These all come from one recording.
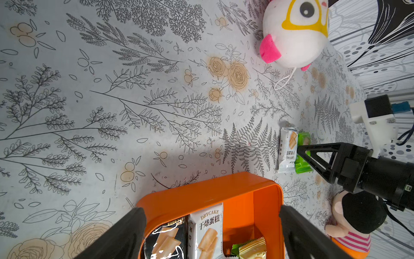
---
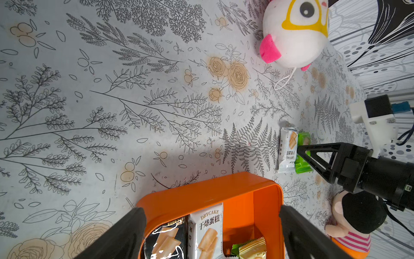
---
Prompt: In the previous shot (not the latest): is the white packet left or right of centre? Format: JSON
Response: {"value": "right"}

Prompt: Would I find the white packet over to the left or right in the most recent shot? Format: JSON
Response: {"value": "right"}

